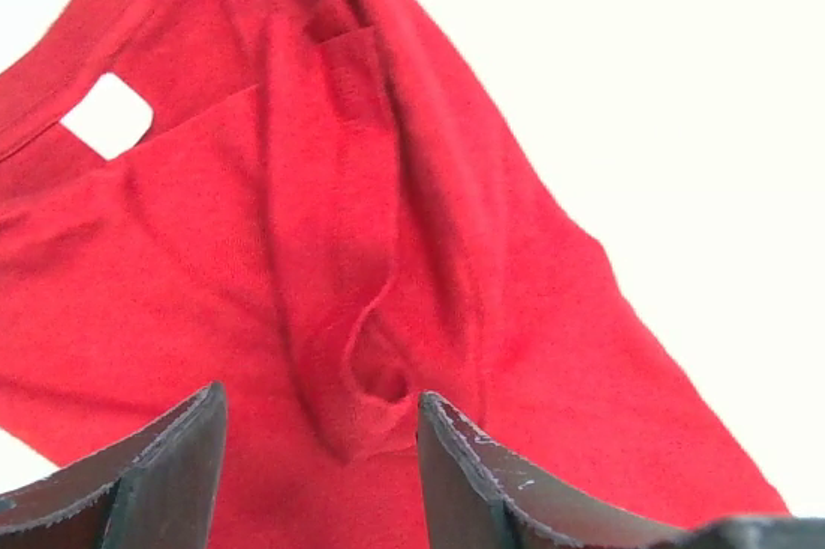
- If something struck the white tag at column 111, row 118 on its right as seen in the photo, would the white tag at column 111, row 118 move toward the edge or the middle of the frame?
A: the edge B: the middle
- A
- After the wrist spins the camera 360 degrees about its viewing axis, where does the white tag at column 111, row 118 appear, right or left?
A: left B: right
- A
